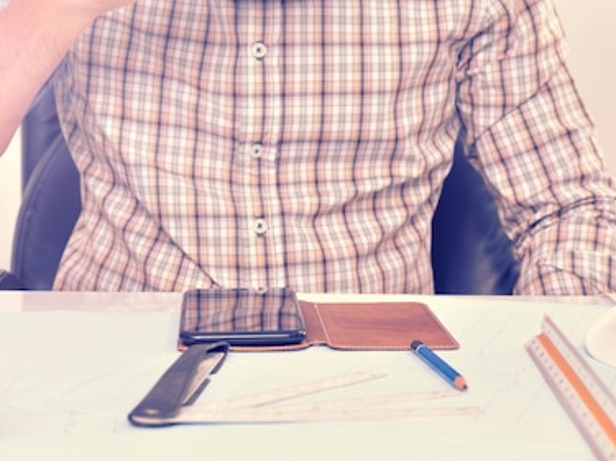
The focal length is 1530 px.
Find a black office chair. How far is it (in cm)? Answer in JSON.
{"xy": [59, 210], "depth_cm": 129.3}
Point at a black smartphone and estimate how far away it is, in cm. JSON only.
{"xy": [242, 317], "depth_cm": 88.1}
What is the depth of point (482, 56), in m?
1.256
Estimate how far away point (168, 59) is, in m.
1.234
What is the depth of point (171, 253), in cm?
121.9
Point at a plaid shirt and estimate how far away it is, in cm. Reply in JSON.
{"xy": [293, 104], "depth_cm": 122.4}
